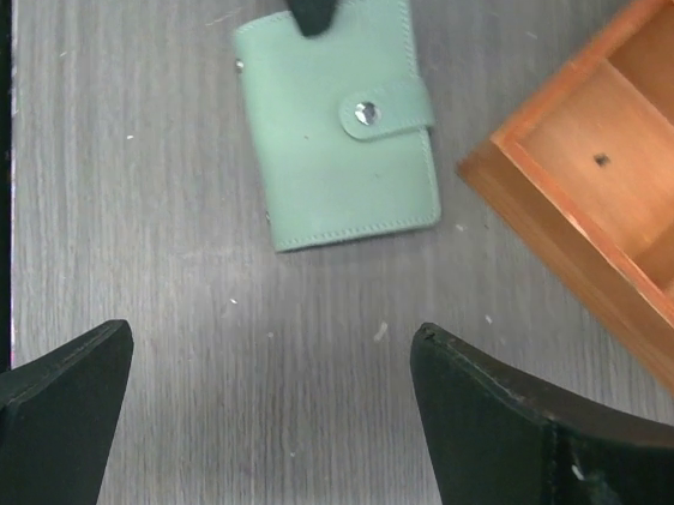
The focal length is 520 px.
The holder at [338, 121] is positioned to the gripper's right.
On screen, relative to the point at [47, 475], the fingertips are higher.
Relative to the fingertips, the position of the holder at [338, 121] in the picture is higher.
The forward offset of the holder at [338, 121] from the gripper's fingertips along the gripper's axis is 11.5 centimetres.
